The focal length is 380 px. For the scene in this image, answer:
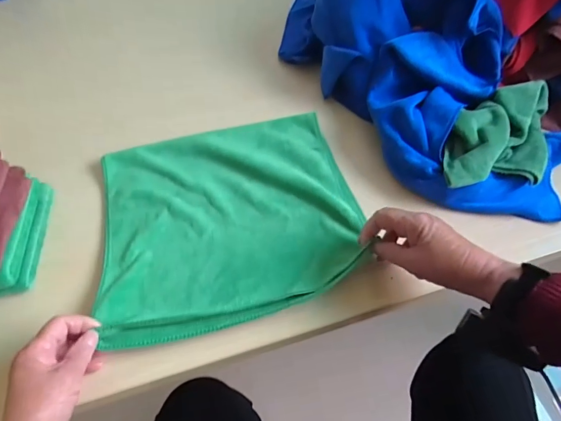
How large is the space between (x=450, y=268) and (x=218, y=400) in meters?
0.40

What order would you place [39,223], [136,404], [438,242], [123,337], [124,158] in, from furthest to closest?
[136,404] → [124,158] → [39,223] → [123,337] → [438,242]

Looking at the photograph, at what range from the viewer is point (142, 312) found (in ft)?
1.36

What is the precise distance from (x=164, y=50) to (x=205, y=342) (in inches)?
25.32

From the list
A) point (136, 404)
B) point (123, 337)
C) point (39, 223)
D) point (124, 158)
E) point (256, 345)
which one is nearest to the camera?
point (123, 337)

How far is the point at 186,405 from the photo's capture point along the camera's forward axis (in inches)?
20.81

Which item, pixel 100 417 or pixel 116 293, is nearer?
pixel 116 293

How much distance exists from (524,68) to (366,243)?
1.478 ft

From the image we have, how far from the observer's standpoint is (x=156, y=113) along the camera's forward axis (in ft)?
2.62

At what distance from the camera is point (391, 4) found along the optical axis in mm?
601

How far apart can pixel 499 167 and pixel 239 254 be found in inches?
13.65

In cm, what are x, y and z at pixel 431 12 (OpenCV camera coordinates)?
(23.9, -31.4, 60.4)

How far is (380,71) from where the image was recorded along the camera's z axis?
1.904 ft

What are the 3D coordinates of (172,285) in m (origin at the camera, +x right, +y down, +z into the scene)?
(-0.124, 0.086, 0.439)

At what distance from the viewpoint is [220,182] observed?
1.733ft

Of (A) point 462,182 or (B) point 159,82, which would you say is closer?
(A) point 462,182

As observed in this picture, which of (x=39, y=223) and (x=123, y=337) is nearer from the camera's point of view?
(x=123, y=337)

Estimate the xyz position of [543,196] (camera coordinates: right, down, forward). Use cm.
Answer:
(33.9, -1.9, 49.1)

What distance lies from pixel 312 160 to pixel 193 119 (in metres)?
0.36

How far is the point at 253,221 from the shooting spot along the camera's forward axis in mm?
490

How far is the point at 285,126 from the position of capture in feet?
1.93

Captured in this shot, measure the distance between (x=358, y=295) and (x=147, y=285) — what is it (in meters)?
0.24

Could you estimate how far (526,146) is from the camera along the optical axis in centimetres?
50.0
